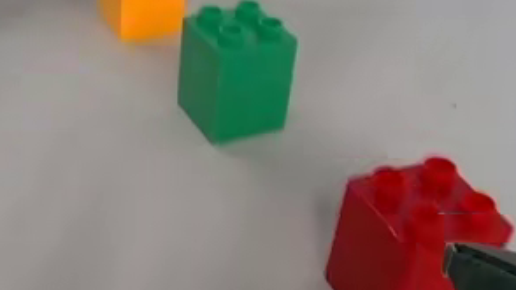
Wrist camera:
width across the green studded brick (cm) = 4
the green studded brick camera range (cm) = 24
